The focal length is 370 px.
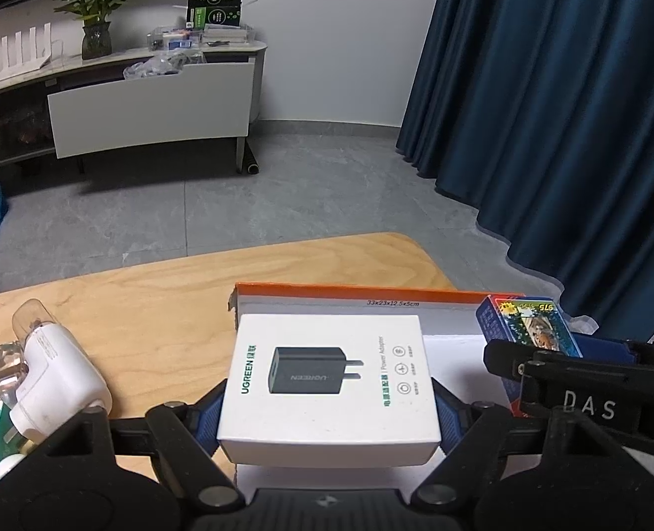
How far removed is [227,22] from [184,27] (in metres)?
0.177

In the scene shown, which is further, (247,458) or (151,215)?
(151,215)

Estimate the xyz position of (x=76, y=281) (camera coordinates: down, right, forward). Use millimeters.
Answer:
(8, -220, 273)

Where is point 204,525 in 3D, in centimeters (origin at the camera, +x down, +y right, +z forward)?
(4.1, -2.0, 4.6)

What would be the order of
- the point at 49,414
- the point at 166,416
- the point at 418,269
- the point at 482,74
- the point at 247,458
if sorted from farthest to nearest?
the point at 482,74
the point at 418,269
the point at 49,414
the point at 247,458
the point at 166,416

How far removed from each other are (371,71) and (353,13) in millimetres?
293

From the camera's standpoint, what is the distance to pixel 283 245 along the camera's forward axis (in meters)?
0.345

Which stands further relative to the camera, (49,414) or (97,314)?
(97,314)

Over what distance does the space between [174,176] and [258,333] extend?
1213mm

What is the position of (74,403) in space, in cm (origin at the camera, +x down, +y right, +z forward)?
(7.2, -14.0, 15.9)

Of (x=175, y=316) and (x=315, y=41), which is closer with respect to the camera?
(x=175, y=316)

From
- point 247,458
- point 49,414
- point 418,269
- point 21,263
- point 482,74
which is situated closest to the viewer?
point 247,458

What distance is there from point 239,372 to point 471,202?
1410mm

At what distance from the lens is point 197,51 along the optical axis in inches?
35.93

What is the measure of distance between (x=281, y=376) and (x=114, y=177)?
1.312 meters

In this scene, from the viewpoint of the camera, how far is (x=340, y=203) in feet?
3.948

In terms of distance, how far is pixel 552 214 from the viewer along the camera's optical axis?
0.953 metres

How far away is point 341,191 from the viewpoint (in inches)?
49.81

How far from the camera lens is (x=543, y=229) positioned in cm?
98.9

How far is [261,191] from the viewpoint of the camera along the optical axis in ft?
3.889

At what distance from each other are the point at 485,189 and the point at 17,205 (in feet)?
5.585

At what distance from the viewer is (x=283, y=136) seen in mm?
1567

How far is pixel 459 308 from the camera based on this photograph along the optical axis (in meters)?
0.268
